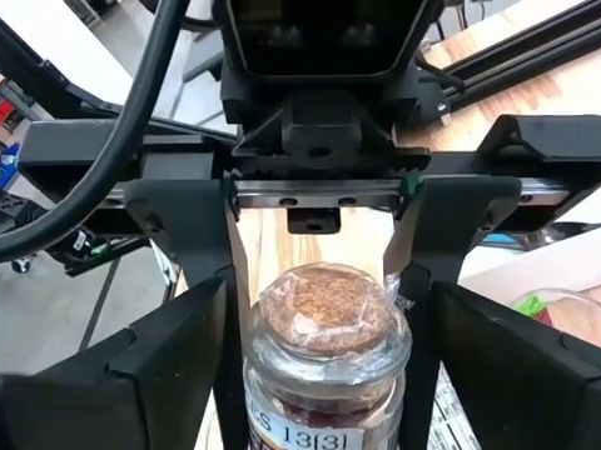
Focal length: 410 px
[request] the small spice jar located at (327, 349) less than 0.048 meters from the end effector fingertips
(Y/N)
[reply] Y
